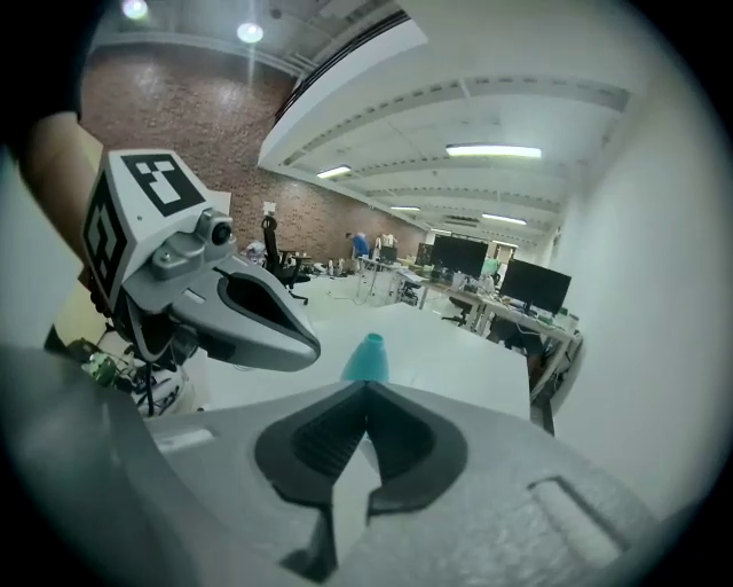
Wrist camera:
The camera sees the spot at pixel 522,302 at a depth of 125 centimetres.
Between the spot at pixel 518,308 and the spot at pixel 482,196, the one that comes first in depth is the spot at pixel 518,308.
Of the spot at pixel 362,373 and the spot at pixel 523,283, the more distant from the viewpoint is the spot at pixel 523,283.
